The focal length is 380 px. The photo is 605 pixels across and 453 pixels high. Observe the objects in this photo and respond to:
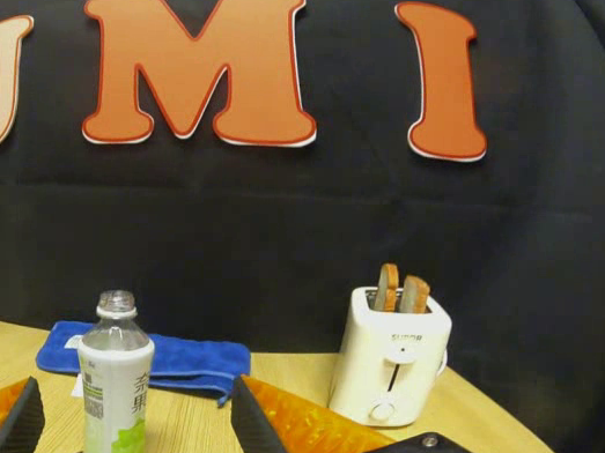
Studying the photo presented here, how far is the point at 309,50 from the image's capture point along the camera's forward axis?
50.9 centimetres

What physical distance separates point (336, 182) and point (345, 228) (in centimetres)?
7.7

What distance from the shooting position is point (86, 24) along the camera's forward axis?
0.459m

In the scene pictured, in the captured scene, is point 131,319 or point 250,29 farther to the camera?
point 250,29

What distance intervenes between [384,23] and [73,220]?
0.631m

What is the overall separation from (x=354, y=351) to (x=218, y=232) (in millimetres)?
277

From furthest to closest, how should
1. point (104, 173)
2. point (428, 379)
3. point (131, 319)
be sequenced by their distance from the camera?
1. point (104, 173)
2. point (428, 379)
3. point (131, 319)

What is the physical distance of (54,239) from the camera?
1.657 ft

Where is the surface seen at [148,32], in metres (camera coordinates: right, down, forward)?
(-0.204, -0.345, 0.472)

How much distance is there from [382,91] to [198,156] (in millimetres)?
305

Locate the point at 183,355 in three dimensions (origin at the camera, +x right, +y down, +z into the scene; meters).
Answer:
(-0.156, 0.211, 0.486)

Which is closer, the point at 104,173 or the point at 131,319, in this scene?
the point at 131,319

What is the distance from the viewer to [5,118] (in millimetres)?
452

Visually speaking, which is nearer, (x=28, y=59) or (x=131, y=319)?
(x=131, y=319)

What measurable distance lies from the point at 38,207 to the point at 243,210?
1.108 ft

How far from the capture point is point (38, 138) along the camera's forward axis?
46.9cm

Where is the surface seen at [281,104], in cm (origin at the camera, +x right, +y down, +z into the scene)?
(-1.9, -19.5, 51.5)

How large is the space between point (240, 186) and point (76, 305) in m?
0.353

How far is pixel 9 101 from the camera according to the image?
1.478ft

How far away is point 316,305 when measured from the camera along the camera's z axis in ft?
1.947

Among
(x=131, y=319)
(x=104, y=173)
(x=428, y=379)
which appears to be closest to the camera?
(x=131, y=319)

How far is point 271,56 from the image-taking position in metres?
0.502

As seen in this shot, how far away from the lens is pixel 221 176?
52.6 cm
